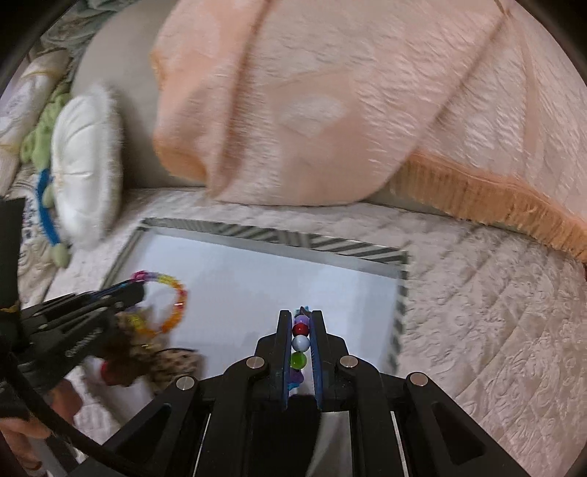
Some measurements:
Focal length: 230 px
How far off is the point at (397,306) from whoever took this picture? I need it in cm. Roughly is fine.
about 15 cm

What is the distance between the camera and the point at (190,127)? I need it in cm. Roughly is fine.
about 21 cm

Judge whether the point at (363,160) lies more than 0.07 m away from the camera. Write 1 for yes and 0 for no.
1

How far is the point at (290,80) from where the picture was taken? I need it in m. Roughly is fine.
about 0.16 m

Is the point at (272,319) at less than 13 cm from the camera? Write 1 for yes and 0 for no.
0

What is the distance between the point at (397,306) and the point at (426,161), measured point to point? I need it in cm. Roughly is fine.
about 12 cm

